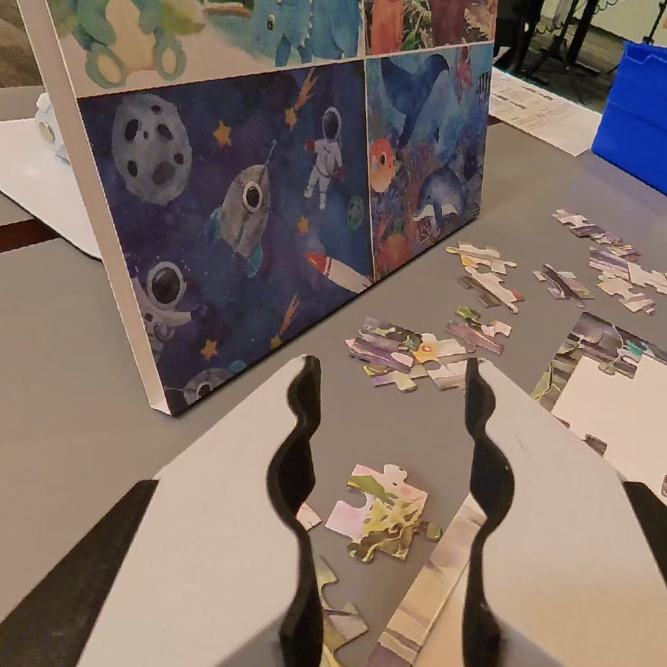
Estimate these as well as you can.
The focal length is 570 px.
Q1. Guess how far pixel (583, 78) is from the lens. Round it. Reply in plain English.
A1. Looking through the camera, pixel (583, 78) is about 4.19 metres away.

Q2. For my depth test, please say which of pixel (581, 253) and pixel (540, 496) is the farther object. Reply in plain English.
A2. Of pixel (581, 253) and pixel (540, 496), the camera is farther from pixel (581, 253).

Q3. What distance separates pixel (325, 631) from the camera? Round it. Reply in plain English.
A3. The estimated depth of pixel (325, 631) from the camera is 0.17 metres.

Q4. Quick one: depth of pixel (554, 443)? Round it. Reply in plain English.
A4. In camera coordinates, pixel (554, 443) has a depth of 0.10 metres.

